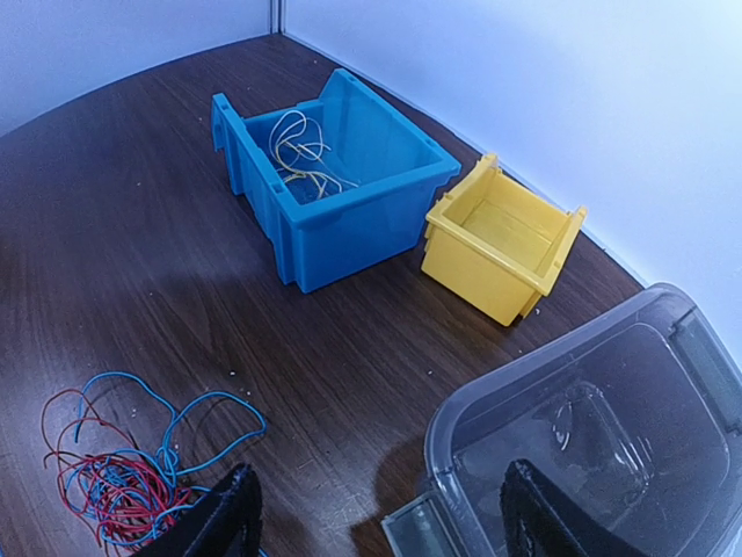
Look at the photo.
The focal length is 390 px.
Could you tell me the width of the smaller yellow bin near <516, 246>?
a) 1 cm
b) 6 cm
c) 12 cm
d) 3 cm
c
Next: the smaller yellow bin near <516, 246> or the blue plastic bin near <326, 238>, which is closer to the camera?
a) the smaller yellow bin
b) the blue plastic bin
b
So how far away from us is the grey container in this picture?
a) 70 cm
b) 29 cm
c) 45 cm
b
